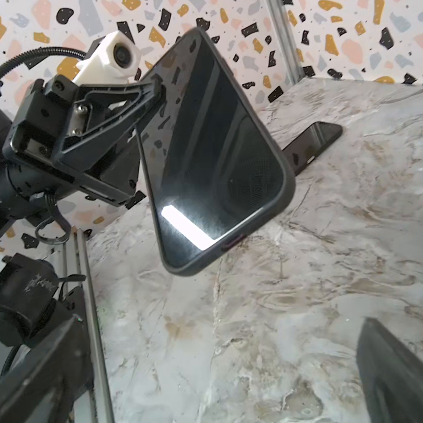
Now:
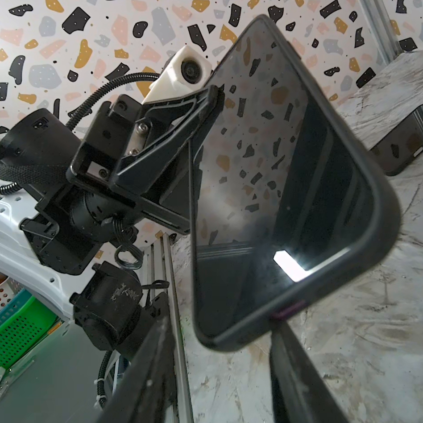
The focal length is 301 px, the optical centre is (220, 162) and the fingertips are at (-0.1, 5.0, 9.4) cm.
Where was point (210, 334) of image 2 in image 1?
[177, 264]
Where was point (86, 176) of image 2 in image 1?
[25, 153]
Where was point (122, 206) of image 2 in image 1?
[58, 181]
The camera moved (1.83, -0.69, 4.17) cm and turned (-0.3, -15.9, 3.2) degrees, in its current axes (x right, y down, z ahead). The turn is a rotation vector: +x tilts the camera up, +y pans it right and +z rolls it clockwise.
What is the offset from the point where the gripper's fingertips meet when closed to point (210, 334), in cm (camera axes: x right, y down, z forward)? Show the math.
Same point in image 1: (177, 264)
Lens distortion: small
Corrected for the turn = (177, 264) rotated by (0.3, 15.9, -3.2) degrees = (267, 262)
Disparity in y = 262 − 334 = -72 px
Pixels from centre = 262 − 162 = 100 px
Depth = (focal length × move down − pixels from centre × move ahead) ÷ disparity = (301 × (-0.69) − 100 × 4.17) ÷ (-72) = (-207.69 − 417) ÷ (-72) = -624.69 ÷ (-72) = 8.7 cm
Right of the camera ≈ -0.3 cm
Down from the camera ≈ 4.6 cm
From the fingertips = (right, down, depth) − fingertips = (-0.3, 4.6, 8.7) − (-0.1, 5.0, 9.4) = (-0.2, -0.4, -0.7) cm
Between the fingers? yes
